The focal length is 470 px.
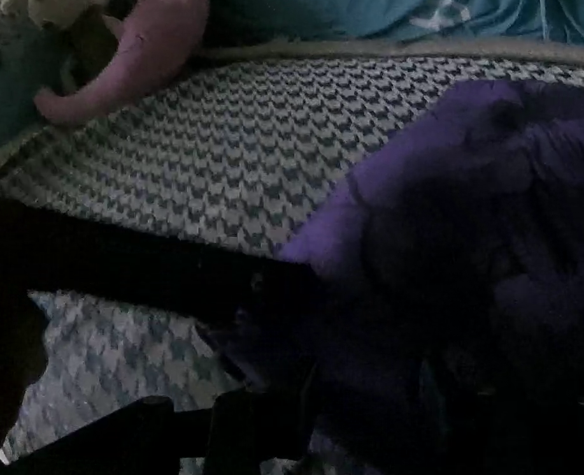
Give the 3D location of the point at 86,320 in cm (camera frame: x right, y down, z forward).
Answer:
(-14.6, 5.6, 31.0)

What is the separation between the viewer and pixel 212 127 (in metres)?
0.486

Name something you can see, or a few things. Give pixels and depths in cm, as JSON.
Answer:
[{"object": "pink plush toy", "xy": [153, 18], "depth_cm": 56.8}]

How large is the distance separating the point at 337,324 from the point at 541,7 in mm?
383

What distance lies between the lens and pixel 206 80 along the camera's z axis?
1.910ft

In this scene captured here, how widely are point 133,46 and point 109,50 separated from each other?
13.5 centimetres

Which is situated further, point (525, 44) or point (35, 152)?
point (35, 152)

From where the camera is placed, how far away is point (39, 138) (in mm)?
614

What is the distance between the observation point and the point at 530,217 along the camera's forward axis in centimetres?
18.0

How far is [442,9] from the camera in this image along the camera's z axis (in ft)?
1.459

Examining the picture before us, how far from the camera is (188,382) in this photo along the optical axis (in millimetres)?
240

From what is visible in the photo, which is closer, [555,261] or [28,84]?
[555,261]

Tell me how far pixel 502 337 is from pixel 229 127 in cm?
36.9

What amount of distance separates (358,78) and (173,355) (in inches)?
12.80

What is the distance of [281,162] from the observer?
379 mm

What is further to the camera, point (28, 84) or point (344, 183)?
point (28, 84)

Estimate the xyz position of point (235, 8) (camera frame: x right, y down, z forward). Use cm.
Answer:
(-9.5, -34.0, 65.3)

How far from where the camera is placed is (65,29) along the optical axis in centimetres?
64.9
